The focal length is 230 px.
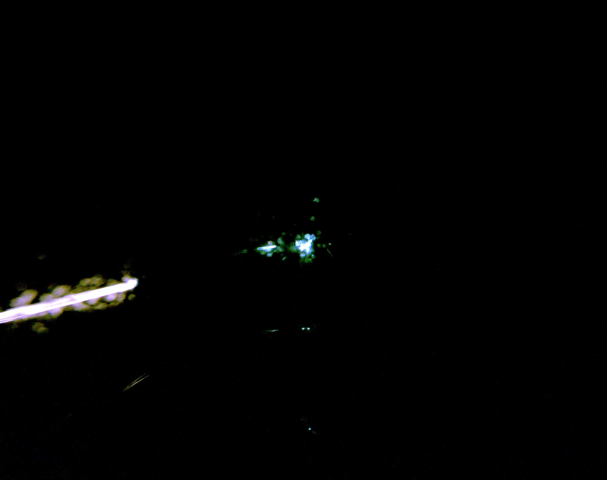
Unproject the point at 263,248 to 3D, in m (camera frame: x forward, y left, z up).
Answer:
(33.57, 6.56, -1.49)

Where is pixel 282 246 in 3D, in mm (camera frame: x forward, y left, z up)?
(34056, 3788, -1111)

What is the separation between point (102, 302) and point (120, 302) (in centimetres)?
29

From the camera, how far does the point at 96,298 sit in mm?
4154

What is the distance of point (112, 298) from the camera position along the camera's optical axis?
4.22 m

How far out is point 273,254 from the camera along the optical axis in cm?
3380

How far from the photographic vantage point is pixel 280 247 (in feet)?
112

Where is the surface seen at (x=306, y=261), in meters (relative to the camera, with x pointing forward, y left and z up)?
(15.64, 0.06, -1.57)

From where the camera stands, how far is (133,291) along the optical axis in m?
4.34

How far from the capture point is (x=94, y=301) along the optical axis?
4149mm

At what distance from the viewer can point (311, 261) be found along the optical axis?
52.1 ft

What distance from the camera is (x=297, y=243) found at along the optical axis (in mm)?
61793

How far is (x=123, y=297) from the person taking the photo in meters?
4.25

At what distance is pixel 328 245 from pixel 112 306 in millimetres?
39649
